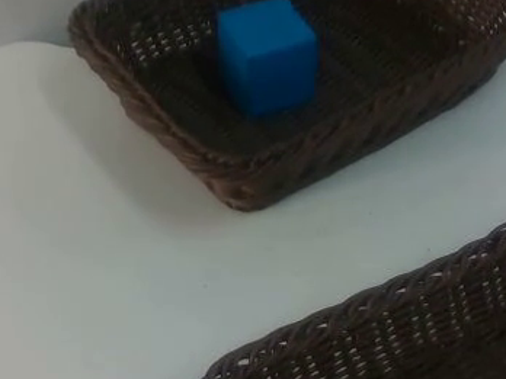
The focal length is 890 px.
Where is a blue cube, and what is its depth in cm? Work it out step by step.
Pixel: (269, 53)
Edges: (255, 3), (283, 109)
Size in the image = sqrt((283 - 255)^2 + (109 - 3)^2) = 110 px
Real size: about 7.0 cm
Distance from the camera = focal length * real size / size in the image = 890 * 7.0 / 110 = 56.6 cm
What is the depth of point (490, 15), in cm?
63.3
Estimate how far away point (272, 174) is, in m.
0.516
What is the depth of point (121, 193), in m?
0.577
